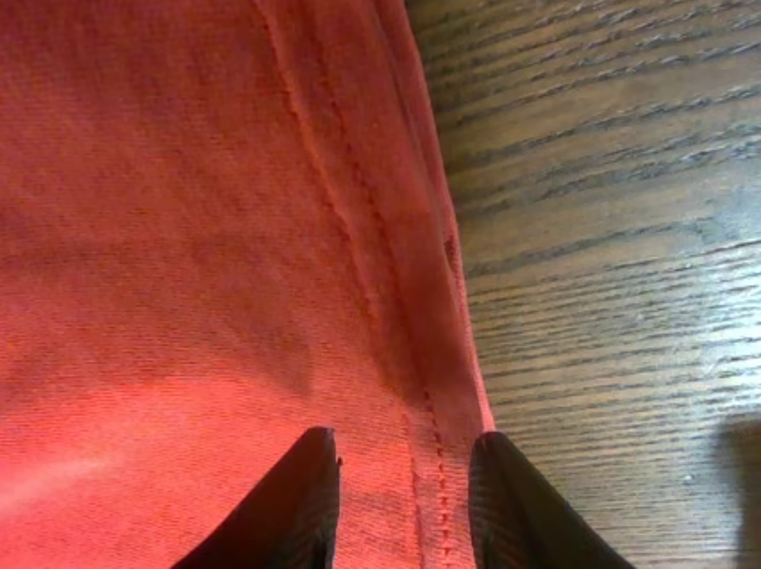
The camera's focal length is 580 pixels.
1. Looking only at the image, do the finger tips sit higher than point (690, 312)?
No.
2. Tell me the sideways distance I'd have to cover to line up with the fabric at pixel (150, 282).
1.8 inches to the left.
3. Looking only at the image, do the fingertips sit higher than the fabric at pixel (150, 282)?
No.
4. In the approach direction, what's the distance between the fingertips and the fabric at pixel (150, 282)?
Approximately 0.8 inches.
